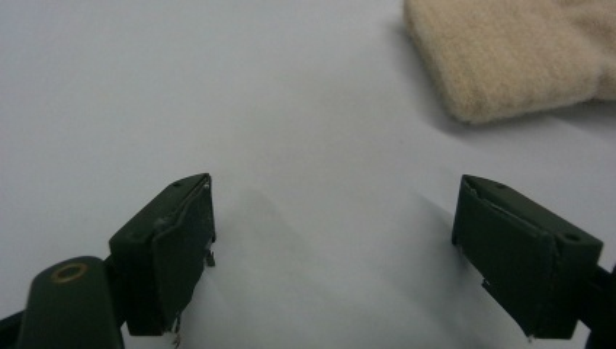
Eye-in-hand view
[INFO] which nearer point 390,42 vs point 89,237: point 89,237
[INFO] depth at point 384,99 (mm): 137
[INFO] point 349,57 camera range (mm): 149
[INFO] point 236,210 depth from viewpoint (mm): 113
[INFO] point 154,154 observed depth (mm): 123
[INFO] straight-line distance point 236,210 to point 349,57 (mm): 89
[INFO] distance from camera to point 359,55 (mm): 149
